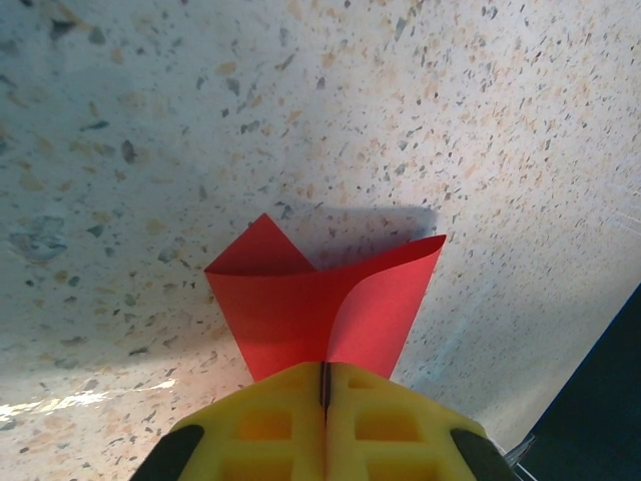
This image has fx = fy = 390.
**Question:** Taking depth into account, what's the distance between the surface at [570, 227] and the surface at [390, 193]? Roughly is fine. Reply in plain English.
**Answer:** The estimated distance from the surface at [390, 193] to the surface at [570, 227] is 17 centimetres.

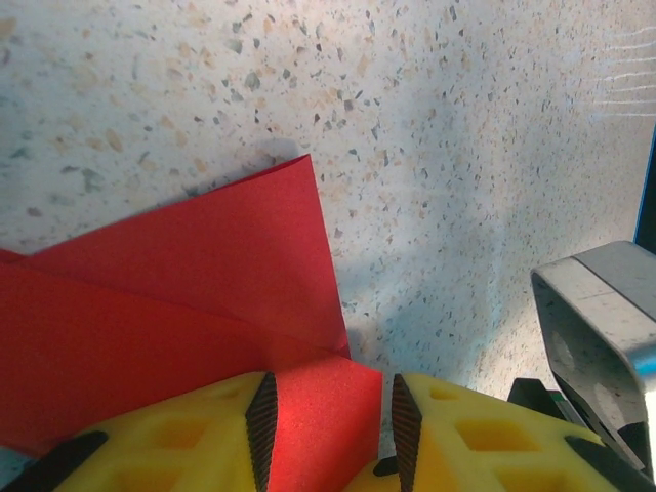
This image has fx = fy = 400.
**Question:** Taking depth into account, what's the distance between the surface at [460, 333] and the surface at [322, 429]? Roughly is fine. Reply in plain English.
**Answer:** The estimated distance from the surface at [322, 429] to the surface at [460, 333] is 9 centimetres.

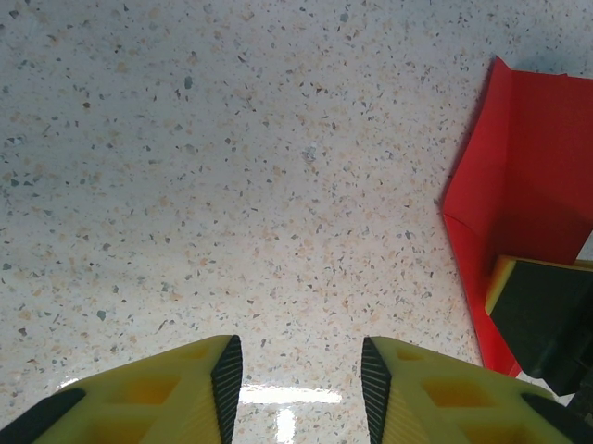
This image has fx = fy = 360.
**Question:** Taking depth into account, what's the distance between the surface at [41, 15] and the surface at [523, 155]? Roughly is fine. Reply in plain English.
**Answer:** The estimated distance from the surface at [523, 155] to the surface at [41, 15] is 25 centimetres.

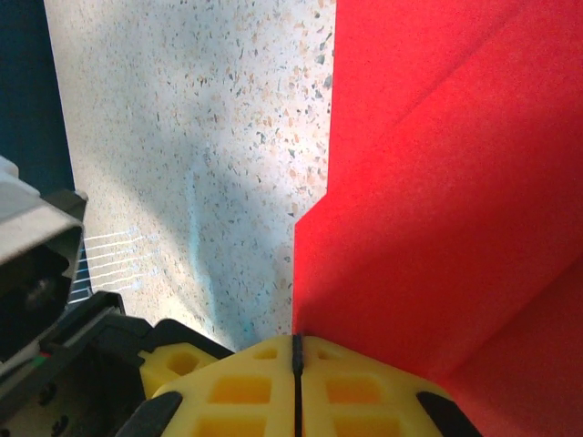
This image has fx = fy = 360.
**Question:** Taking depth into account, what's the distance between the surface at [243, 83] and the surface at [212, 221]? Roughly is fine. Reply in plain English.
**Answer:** The estimated distance from the surface at [212, 221] to the surface at [243, 83] is 7 centimetres.

